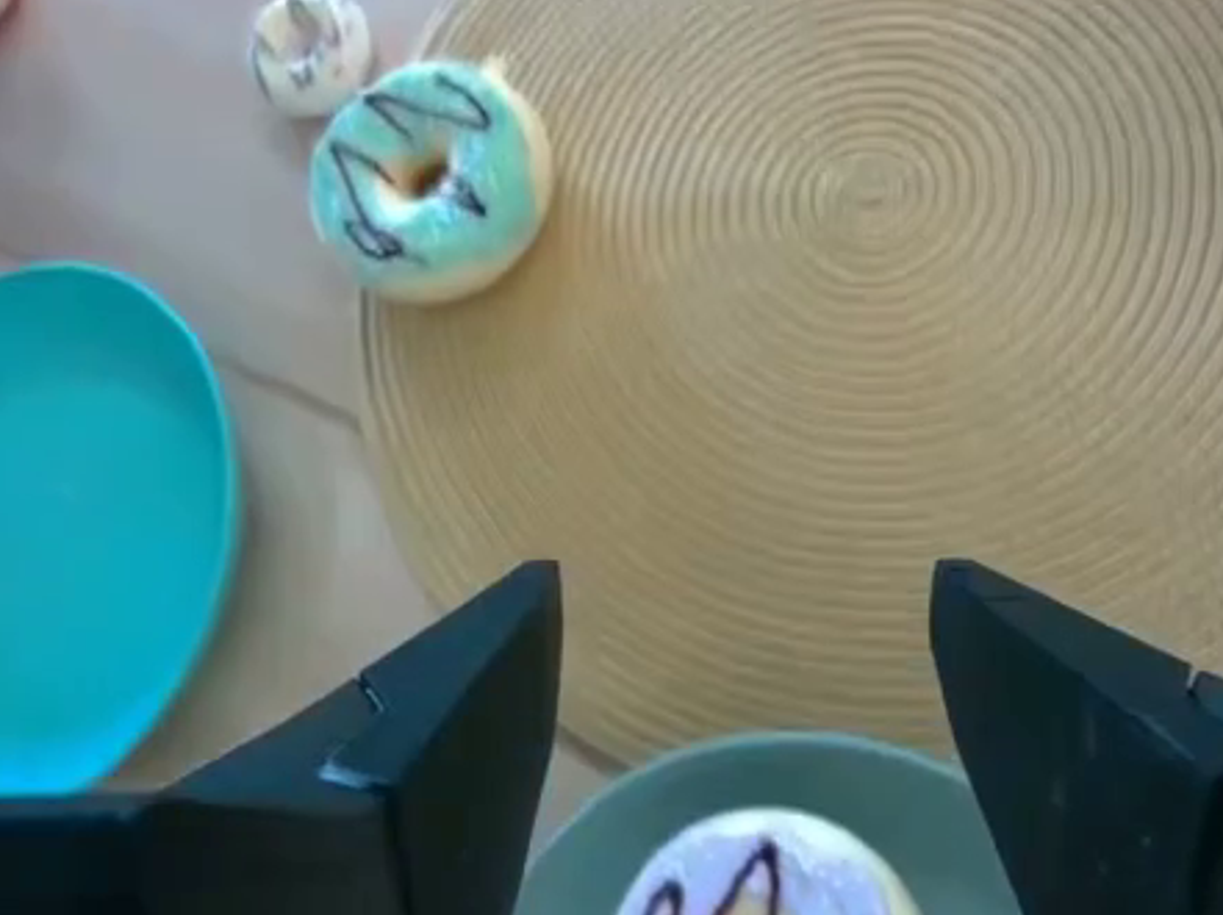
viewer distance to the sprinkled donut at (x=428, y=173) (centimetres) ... 29.8
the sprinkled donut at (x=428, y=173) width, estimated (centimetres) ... 7.7
